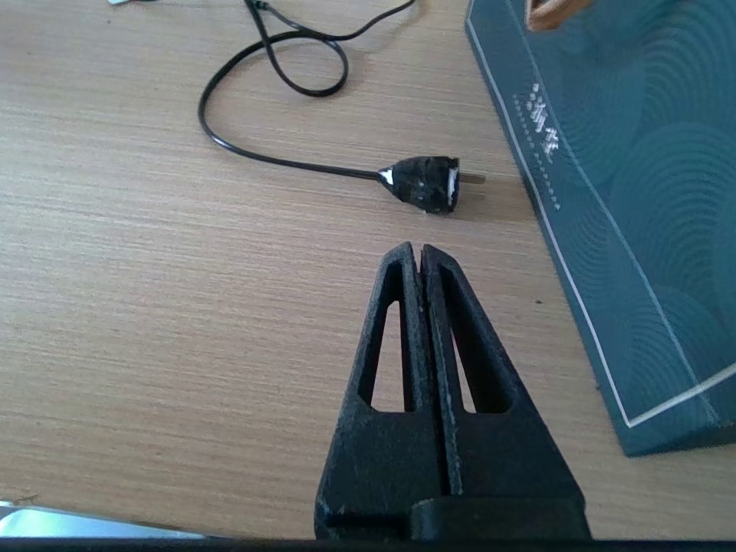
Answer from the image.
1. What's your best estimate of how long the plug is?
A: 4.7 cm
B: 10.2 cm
A: 4.7 cm
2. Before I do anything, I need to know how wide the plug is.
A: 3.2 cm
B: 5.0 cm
A: 3.2 cm
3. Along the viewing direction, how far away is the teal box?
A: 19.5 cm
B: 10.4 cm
A: 19.5 cm
